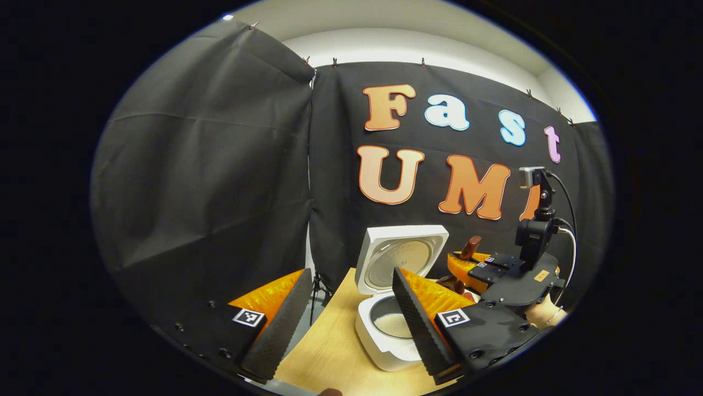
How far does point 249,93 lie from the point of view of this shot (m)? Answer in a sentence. Relative to the camera, point 249,93 sits at a depth of 0.470 m.
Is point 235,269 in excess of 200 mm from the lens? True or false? True.
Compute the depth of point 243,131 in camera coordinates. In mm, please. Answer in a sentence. Looking through the camera, point 243,131 is about 500 mm away.
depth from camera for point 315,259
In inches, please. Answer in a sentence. In camera coordinates, point 315,259 has a depth of 41.3 in.
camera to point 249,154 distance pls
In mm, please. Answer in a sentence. Seen from the camera, point 249,154 lies at a depth of 550 mm.
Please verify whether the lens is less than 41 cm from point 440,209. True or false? False.
